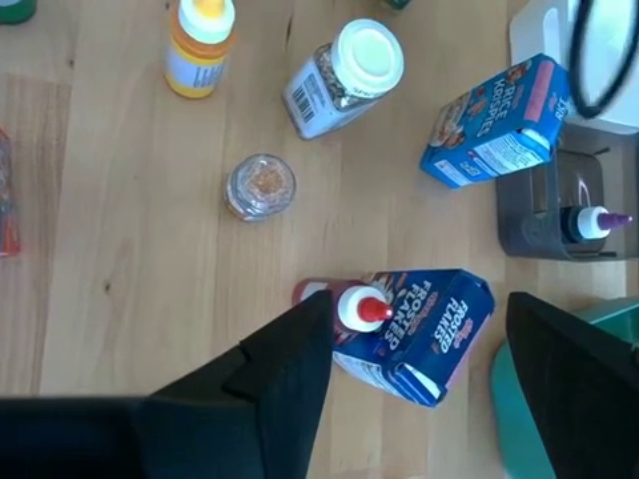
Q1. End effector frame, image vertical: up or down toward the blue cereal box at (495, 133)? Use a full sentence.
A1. To aim directly at the blue cereal box at (495, 133), the end effector must shift, in its own camera frame, up.

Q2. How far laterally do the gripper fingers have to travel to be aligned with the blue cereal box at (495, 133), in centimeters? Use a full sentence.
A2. Centering the tool tip on the blue cereal box at (495, 133) calls for a sideways translation of 7.0 centimeters right.

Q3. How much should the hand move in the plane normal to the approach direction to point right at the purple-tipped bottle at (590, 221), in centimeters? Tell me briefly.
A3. The gripper should go 16.3 centimeters right and 6.1 centimeters down.

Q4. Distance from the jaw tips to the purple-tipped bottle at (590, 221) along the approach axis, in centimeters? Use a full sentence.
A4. The remaining forward travel before the fingers are even with the purple-tipped bottle at (590, 221) is 25.5 centimeters.

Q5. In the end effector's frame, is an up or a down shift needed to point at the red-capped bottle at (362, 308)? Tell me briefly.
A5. You'd move down.

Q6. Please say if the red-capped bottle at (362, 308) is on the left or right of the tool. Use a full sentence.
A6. To center on the red-capped bottle at (362, 308), the arm must translate left.

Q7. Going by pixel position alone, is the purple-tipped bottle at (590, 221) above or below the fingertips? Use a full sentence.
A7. In the photo, the purple-tipped bottle at (590, 221) is above the fingertips.

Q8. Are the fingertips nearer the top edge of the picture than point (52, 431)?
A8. Yes.

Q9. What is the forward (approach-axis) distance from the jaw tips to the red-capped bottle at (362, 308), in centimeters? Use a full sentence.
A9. The axial distance from the jaws to the red-capped bottle at (362, 308) is 13.0 centimeters.

